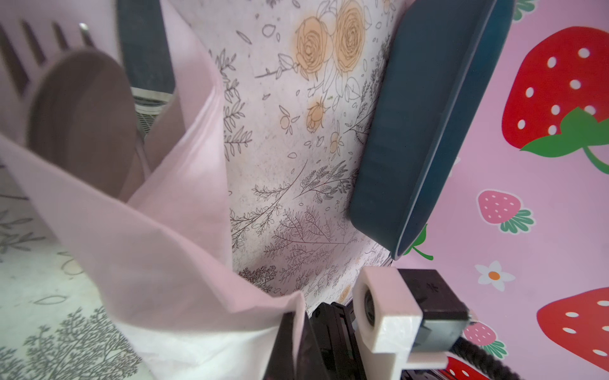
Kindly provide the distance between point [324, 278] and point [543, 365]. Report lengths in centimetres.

About 55.8 centimeters.

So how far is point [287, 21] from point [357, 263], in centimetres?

About 34.2 centimeters.

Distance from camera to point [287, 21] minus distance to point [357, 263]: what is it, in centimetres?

About -26.1 centimeters.

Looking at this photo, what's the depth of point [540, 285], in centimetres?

About 41.9 centimeters.

